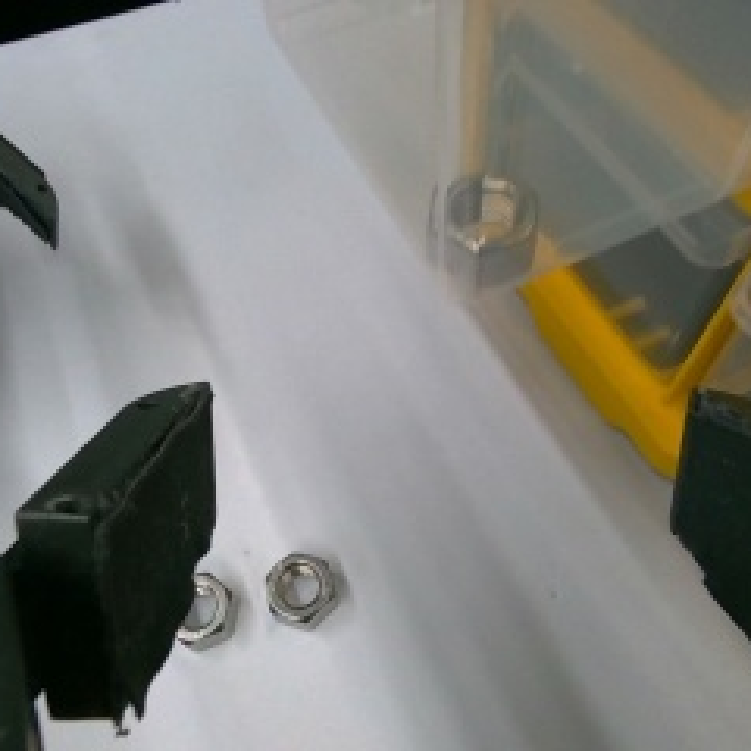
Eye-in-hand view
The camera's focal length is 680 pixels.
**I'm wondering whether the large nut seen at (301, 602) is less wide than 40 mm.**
Yes.

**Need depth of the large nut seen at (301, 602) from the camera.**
225 mm.

